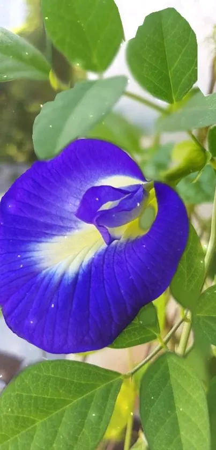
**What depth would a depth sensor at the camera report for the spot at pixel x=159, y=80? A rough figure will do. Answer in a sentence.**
From the lens, the spot at pixel x=159, y=80 is about 18 cm away.

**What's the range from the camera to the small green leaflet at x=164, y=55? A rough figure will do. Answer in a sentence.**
In camera coordinates, the small green leaflet at x=164, y=55 has a depth of 18 cm.

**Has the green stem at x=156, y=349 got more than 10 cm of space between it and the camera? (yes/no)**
yes

